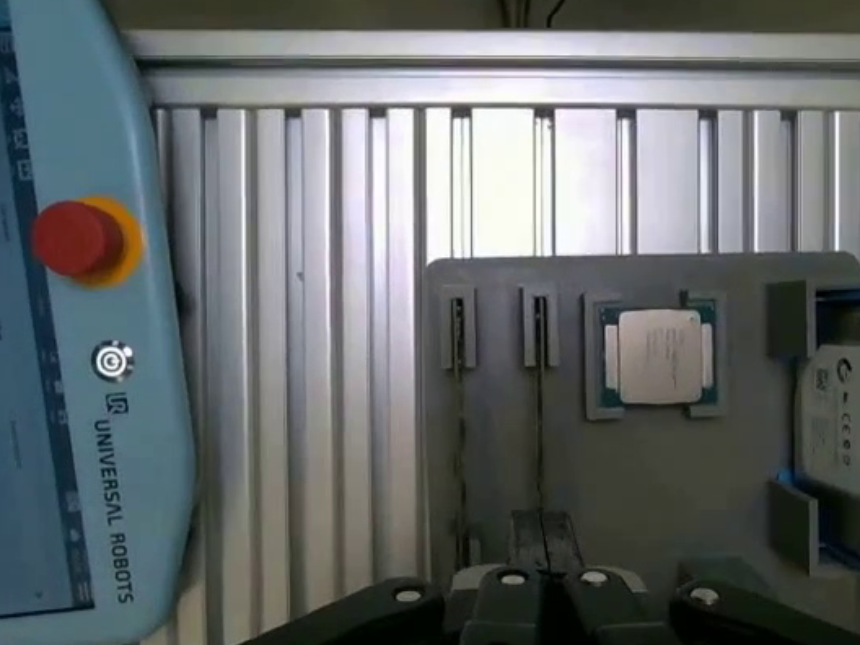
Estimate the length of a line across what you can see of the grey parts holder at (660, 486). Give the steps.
True size ≈ 17.3 cm
Edge pixels: (426, 448), (791, 443)
Size in the image = √((791 - 426)² + (448 - 443)²) = 365 px
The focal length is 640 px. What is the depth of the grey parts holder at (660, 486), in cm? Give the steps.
Distance from the camera = focal length × true size / size in the image = 640 × 17.3 / 365 = 30.3 cm
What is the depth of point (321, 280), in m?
0.307
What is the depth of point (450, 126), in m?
0.308
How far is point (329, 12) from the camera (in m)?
1.134
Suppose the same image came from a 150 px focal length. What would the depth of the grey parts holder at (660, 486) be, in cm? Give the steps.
Distance from the camera = focal length × true size / size in the image = 150 × 17.3 / 365 = 7.1 cm
